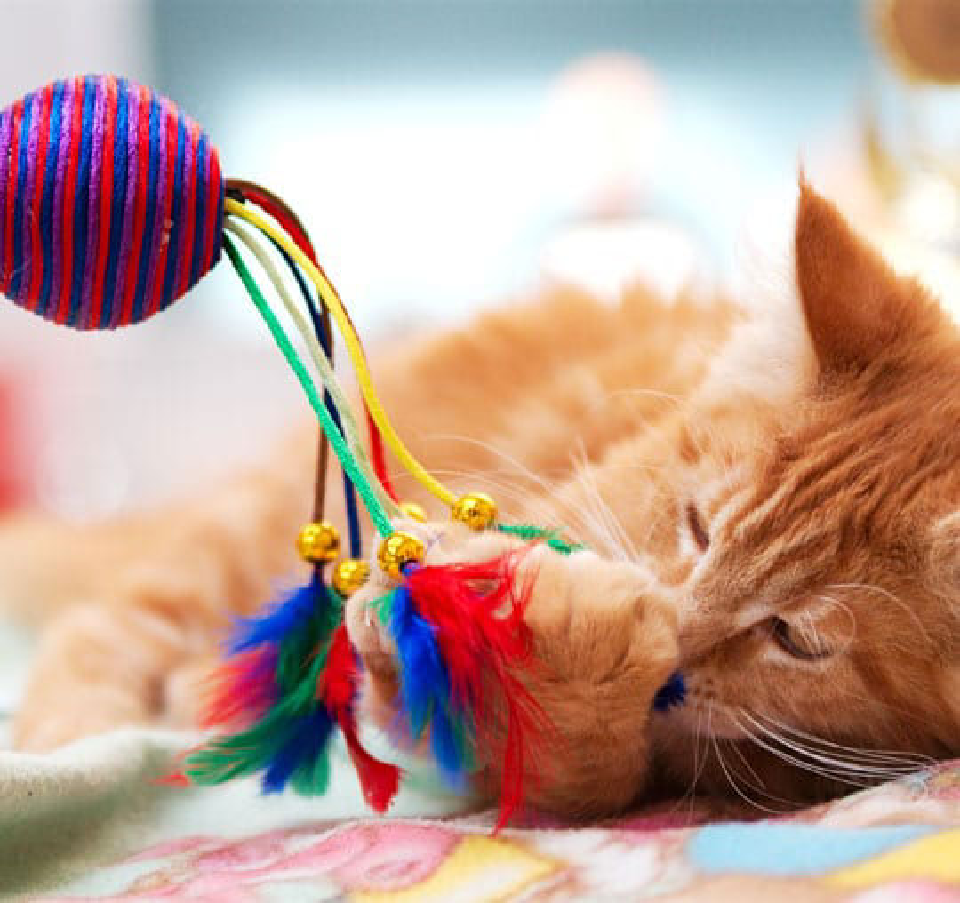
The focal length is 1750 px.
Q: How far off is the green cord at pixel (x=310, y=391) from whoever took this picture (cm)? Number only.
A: 33.6
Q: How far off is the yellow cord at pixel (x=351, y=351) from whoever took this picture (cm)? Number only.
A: 34.4
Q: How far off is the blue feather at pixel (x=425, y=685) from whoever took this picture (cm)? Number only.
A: 32.1
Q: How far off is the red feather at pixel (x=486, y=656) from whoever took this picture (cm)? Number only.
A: 32.1
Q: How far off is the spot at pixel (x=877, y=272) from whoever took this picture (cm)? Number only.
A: 41.2
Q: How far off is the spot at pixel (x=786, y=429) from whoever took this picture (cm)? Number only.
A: 39.7
